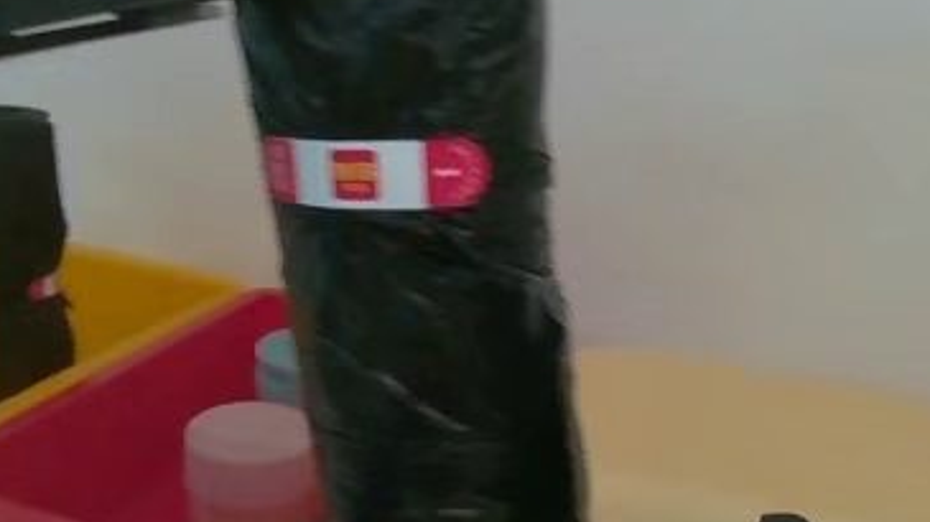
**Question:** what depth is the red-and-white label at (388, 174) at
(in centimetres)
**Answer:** Maybe 14.1 cm.

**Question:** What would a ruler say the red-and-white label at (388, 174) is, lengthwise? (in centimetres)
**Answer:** About 3.3 cm.

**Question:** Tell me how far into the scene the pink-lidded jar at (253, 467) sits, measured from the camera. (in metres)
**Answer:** Maybe 0.367 m.

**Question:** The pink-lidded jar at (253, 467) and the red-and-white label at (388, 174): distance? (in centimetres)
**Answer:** 24.9 cm or so.

